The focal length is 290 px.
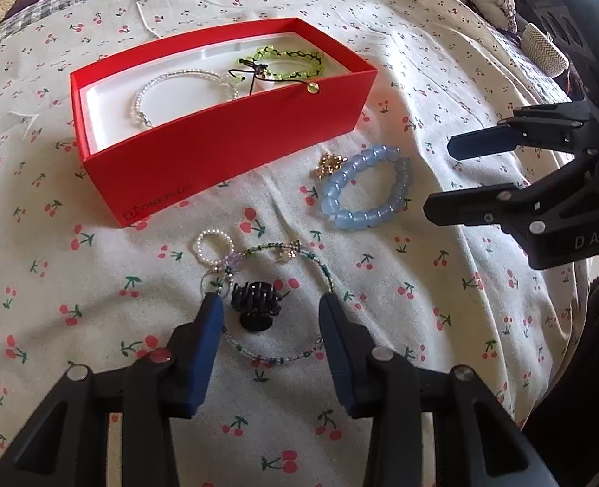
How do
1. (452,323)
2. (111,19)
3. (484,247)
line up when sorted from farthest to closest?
(111,19) > (484,247) > (452,323)

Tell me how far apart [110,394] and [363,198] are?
6.73 inches

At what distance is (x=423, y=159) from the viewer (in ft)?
0.618

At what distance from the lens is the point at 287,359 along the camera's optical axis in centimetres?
12.9

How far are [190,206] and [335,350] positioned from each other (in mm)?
108

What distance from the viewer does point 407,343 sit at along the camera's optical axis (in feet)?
0.460

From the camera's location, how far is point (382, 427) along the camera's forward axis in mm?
55

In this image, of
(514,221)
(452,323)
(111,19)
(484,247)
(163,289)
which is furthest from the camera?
(111,19)

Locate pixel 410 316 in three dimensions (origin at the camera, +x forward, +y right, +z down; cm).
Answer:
(14.8, 6.3, 4.1)

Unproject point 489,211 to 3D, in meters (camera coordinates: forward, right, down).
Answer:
(0.111, 0.089, -0.013)

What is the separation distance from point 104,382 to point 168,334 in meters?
0.058

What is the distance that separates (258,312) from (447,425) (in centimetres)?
9.4

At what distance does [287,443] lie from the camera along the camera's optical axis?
0.110 meters

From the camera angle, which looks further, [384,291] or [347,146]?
[347,146]

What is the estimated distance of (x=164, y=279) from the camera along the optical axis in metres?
0.130

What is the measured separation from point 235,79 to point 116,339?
0.538 ft

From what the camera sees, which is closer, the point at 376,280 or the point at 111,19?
the point at 376,280

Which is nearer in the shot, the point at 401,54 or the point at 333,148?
the point at 333,148

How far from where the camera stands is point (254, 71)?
0.511ft

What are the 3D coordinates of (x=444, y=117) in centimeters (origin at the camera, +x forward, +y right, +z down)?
(24.9, 15.4, -12.7)

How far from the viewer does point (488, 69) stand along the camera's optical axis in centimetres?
30.4

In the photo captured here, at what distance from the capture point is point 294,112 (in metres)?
0.148

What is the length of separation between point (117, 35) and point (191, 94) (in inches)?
8.44
